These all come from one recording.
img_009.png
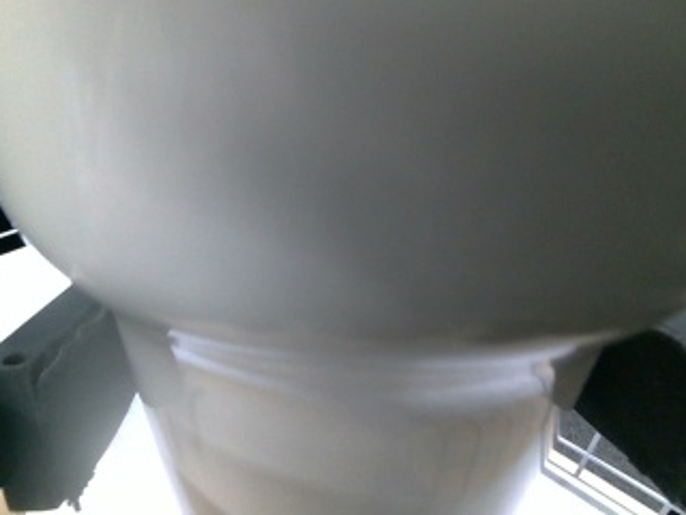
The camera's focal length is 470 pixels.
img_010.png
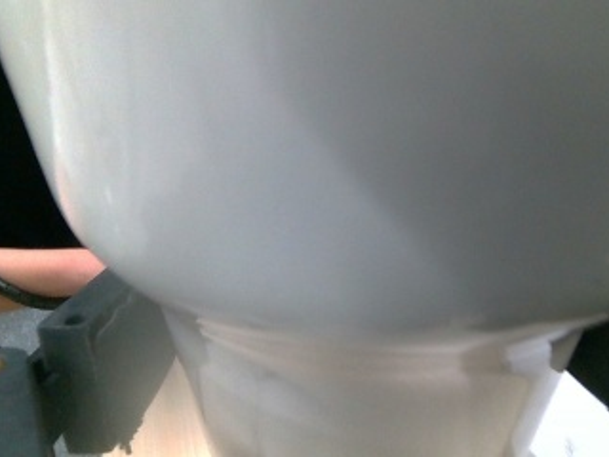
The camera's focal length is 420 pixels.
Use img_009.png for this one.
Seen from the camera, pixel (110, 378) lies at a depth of 8 cm.
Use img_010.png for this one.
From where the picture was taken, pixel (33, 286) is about 37 cm away.
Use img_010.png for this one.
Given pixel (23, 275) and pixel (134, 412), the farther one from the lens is pixel (23, 275).
